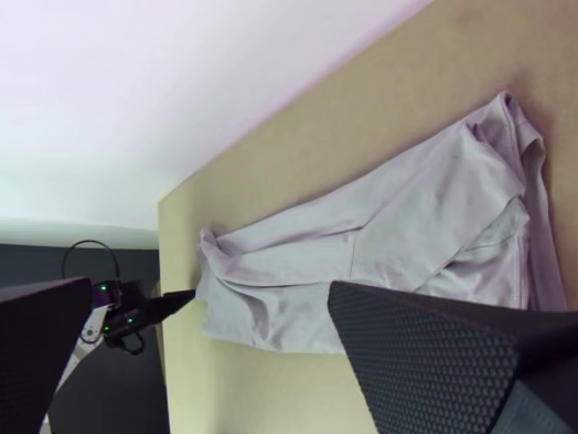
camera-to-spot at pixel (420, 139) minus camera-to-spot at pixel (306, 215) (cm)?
-11.7 cm
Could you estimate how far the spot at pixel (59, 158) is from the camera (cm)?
66.3 cm
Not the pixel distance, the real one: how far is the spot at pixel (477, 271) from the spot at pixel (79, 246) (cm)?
179.4 cm
